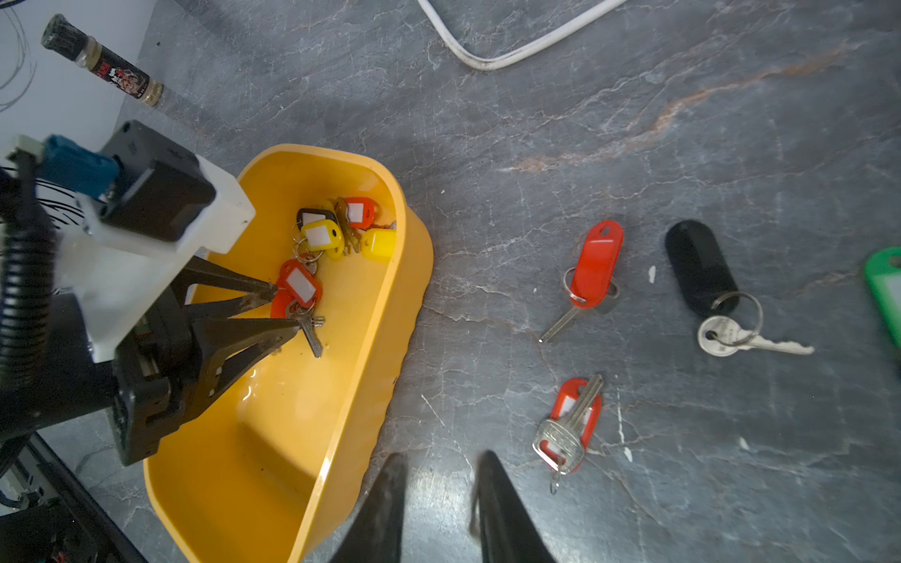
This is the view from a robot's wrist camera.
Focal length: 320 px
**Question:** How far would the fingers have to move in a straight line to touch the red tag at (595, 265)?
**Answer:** 12.9 centimetres

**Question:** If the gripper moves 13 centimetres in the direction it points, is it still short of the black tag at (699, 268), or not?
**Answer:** no

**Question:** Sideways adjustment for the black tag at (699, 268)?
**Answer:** right by 13.0 centimetres

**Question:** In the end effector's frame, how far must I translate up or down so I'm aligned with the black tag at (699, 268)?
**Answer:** up by 2.1 centimetres

